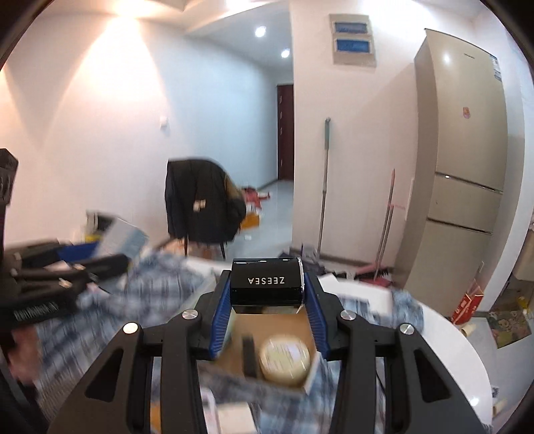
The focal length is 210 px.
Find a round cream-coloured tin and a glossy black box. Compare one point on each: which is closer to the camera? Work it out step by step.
Round cream-coloured tin: pixel (284, 357), depth ≈ 24.1 cm
Glossy black box: pixel (266, 285), depth ≈ 10.8 cm
Depths: 10.8 < 24.1
Closer to the camera: glossy black box
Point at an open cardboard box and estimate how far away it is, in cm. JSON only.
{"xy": [267, 325], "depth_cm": 34.7}
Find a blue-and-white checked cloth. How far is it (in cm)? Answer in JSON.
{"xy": [160, 277], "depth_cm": 45.5}
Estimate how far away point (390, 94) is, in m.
1.039
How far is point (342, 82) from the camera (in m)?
1.163
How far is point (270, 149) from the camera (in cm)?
400.8
